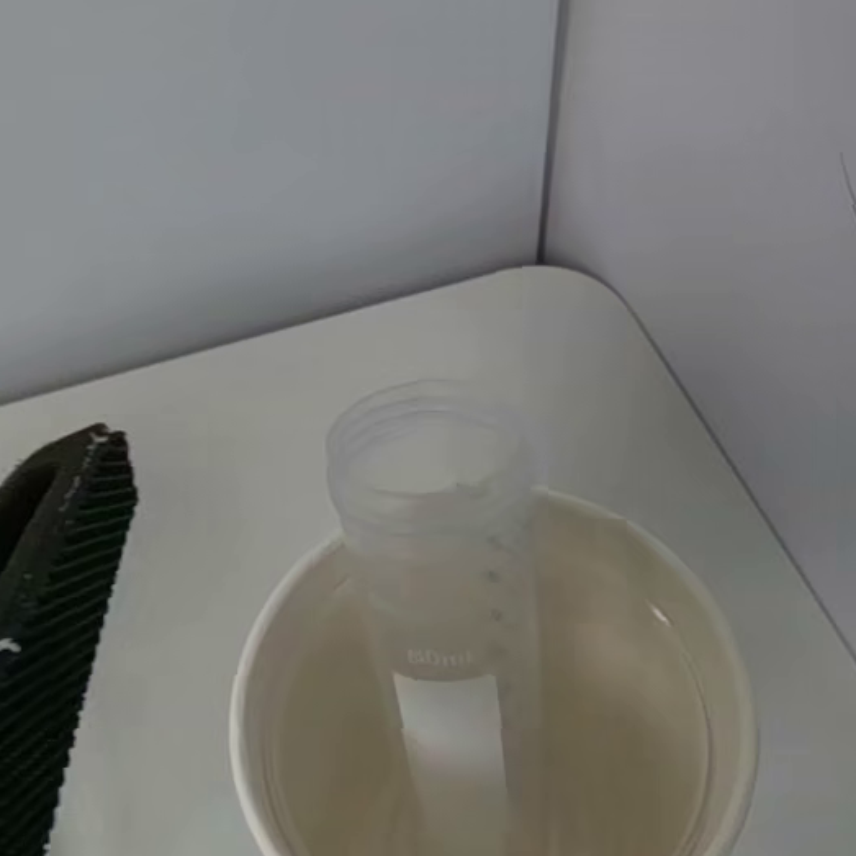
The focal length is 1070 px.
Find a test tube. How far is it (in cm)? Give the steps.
Pixel: (428, 632)
Edge pixels: (370, 646), (536, 638)
Size in pixels = √((536 - 370)² + (646 - 638)²) = 166 px
Physical size ≈ 2.7 cm
Depth = focal length · physical size / size in pixels = 1070 · 2.7 / 166 = 17.4 cm
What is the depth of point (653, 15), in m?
0.256
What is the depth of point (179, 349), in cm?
34.1
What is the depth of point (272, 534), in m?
0.286
